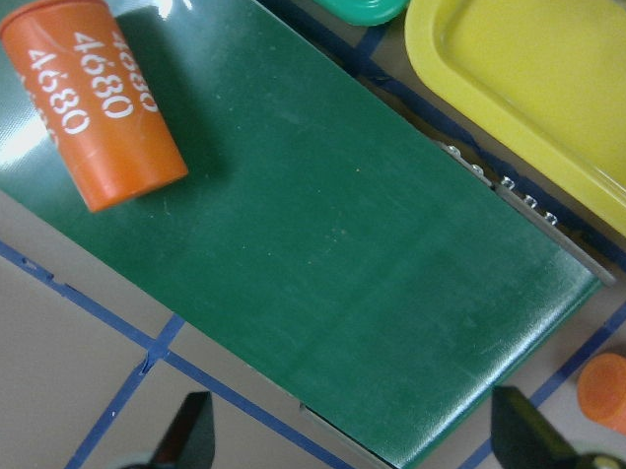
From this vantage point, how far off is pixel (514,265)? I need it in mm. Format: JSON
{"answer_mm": 227}
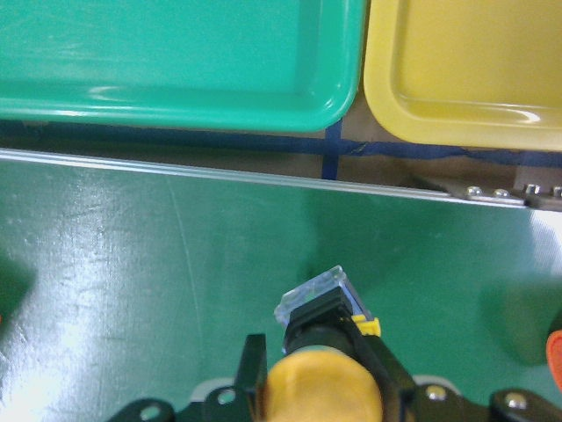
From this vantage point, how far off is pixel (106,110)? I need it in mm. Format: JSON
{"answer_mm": 224}
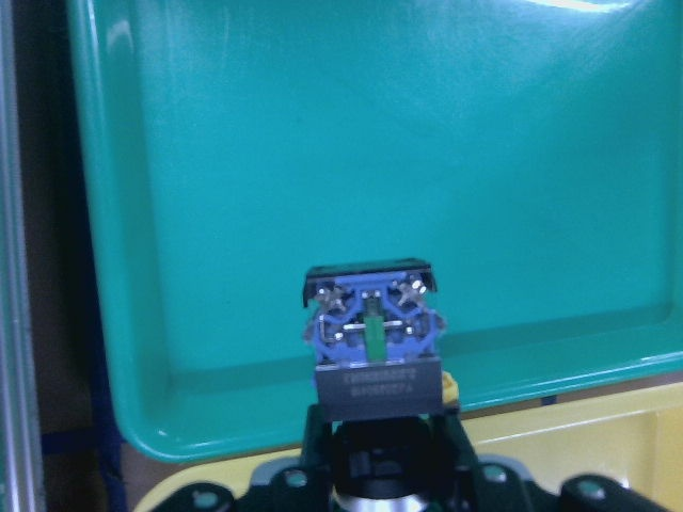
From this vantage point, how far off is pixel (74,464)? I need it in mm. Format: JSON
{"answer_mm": 229}
